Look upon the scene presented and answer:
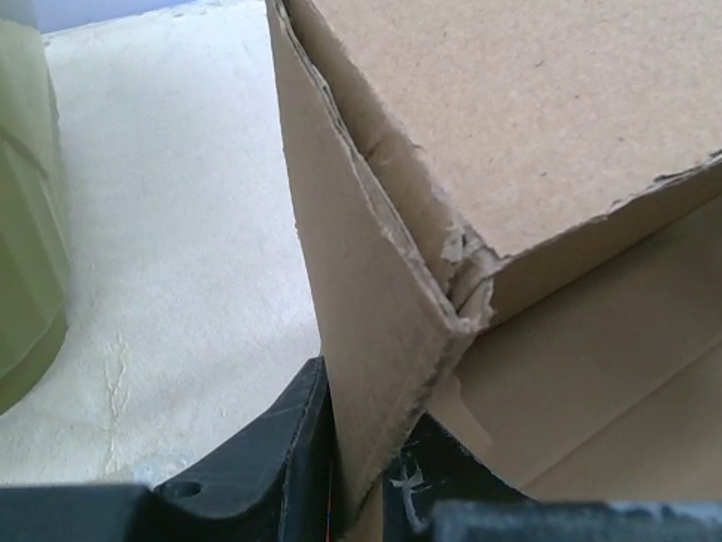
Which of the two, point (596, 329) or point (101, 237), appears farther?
point (101, 237)

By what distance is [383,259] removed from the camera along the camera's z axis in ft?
0.230

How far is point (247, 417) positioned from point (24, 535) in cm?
20.8

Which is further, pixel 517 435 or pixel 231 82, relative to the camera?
pixel 231 82

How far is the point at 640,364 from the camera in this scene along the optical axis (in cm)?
24.8

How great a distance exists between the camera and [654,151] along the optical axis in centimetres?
6.8

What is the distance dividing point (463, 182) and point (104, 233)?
27.6cm

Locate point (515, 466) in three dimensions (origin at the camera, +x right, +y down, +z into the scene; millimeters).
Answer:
(61, 77, 223)

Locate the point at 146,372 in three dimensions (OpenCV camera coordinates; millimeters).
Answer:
(-90, 43, 247)

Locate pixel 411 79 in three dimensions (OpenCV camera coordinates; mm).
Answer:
(6, -24, 74)

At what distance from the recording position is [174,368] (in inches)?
9.78

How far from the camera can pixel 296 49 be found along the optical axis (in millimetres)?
84

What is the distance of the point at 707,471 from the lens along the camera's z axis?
224 mm

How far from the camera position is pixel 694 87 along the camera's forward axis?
0.245 ft

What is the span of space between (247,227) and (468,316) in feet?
0.853

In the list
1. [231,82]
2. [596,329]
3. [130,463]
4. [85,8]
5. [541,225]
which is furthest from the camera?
[85,8]

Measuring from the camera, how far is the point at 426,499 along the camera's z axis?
0.071 meters

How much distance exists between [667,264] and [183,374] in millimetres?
228

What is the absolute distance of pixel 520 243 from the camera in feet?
0.197

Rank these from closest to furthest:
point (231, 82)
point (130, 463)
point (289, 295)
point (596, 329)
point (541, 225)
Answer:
point (541, 225) → point (130, 463) → point (596, 329) → point (289, 295) → point (231, 82)

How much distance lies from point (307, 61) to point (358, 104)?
0.50 inches

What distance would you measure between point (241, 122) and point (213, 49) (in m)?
0.098

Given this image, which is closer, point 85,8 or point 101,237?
point 101,237
